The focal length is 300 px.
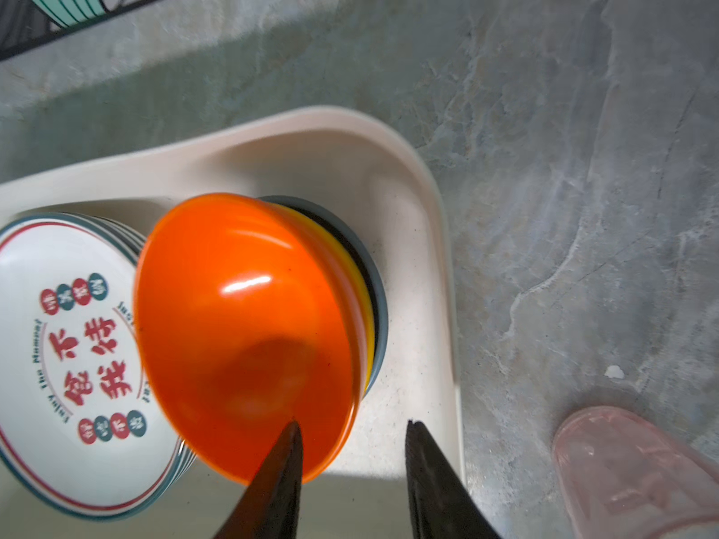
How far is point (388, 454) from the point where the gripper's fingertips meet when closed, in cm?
12.2

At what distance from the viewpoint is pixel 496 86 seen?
166 millimetres

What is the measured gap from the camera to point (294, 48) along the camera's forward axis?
0.617ft

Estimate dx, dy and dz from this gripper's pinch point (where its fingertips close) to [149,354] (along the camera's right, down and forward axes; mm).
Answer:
(-91, -14, 39)

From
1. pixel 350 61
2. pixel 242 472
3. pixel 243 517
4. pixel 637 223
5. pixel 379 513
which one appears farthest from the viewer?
pixel 379 513

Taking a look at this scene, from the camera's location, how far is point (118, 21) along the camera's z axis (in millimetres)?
214

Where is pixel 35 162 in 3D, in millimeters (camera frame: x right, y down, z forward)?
(-272, -84, 246)

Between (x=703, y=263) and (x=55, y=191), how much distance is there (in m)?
0.341

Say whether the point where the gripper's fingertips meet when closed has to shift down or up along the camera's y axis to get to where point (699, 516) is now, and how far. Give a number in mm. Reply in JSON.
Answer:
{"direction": "down", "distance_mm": 23}

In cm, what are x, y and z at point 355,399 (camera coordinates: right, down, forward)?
(-0.1, 4.1, 10.2)

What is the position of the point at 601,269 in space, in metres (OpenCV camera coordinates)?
(0.128, 0.000, 0.164)

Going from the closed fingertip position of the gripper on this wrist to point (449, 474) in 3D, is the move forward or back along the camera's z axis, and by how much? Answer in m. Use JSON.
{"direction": "back", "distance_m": 0.023}

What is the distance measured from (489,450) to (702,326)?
0.409 ft

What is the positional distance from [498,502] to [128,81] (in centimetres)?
36.8

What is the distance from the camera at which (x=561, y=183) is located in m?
0.164

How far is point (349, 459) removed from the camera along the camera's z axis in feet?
0.668

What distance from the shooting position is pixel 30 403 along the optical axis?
0.748 feet

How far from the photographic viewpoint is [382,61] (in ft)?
0.582

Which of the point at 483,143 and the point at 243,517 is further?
the point at 483,143

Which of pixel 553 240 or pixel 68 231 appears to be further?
pixel 68 231

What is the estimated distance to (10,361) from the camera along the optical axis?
22.5 cm

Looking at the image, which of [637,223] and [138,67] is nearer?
[637,223]

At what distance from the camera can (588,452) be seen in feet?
0.479

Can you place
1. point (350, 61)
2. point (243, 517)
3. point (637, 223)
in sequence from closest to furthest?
point (243, 517), point (637, 223), point (350, 61)

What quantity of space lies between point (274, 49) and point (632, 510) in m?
0.272

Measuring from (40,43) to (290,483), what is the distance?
358 mm

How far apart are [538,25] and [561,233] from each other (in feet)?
0.337
